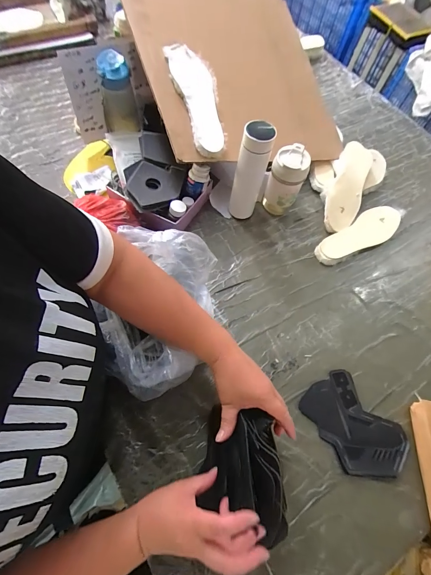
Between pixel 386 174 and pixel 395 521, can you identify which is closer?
pixel 395 521

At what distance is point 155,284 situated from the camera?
387 millimetres

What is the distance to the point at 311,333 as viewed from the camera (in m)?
0.627

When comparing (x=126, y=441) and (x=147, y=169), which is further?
(x=147, y=169)

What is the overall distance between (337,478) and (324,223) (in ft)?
1.809

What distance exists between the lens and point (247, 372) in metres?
0.400

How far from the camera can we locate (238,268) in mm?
685

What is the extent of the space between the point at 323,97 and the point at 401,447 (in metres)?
1.058

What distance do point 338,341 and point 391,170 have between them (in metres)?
0.580

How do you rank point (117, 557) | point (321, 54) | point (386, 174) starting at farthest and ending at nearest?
point (321, 54)
point (386, 174)
point (117, 557)

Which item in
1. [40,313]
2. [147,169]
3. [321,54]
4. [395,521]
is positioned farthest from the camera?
[321,54]

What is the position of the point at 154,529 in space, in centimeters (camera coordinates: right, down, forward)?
(-7.0, 27.9, 33.3)

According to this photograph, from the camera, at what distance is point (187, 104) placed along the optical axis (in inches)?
24.08

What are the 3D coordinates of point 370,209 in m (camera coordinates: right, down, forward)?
(0.414, -0.208, 0.769)

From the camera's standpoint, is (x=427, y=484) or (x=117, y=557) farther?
(x=427, y=484)

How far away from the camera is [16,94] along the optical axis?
0.849 metres

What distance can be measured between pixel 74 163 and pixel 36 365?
67.8 centimetres

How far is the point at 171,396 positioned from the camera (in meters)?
0.540

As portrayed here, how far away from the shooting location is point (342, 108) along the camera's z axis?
95.6 centimetres

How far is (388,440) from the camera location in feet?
1.739

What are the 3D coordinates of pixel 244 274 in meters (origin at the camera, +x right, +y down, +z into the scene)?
(0.067, -0.030, 0.679)

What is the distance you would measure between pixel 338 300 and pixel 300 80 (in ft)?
2.487

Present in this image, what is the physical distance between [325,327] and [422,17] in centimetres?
226.5
